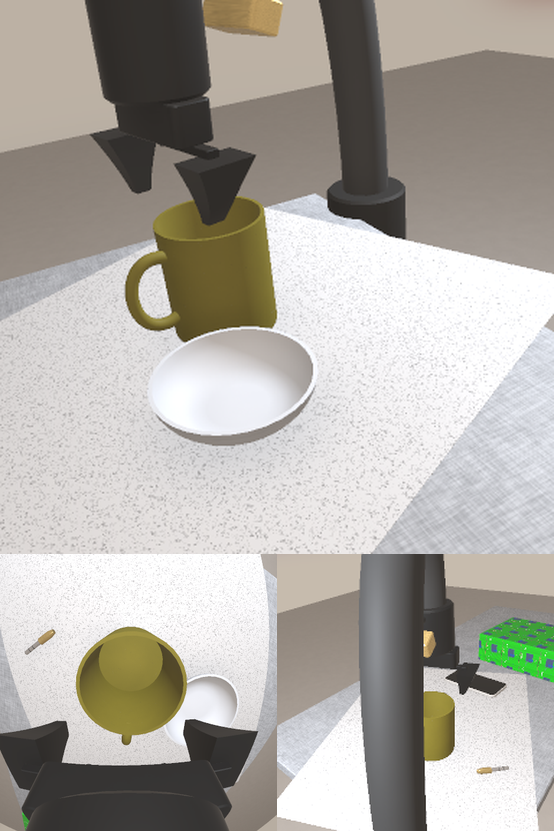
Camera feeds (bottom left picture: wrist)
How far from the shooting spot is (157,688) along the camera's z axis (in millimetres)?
205

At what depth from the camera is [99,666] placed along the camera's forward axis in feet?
0.715

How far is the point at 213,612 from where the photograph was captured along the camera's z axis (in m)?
0.200

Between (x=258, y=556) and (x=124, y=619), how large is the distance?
231 millimetres

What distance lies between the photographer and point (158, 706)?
172mm

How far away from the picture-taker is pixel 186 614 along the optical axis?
0.657 feet

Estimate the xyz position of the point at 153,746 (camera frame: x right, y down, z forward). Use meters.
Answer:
(0.025, 0.088, 0.279)

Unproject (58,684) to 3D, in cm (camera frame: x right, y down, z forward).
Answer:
(-11.2, -1.0, 22.9)

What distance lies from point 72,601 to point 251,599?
0.245 metres

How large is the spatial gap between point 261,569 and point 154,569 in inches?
6.70

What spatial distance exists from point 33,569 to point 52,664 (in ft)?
0.450

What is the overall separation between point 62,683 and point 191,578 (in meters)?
0.223

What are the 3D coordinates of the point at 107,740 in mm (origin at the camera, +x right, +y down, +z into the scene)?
(-48, 77, 270)

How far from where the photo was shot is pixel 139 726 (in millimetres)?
157

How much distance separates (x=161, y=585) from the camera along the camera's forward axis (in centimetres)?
18.5

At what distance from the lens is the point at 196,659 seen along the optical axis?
0.736ft

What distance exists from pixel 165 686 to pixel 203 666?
7.9cm

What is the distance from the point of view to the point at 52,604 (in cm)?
18.5
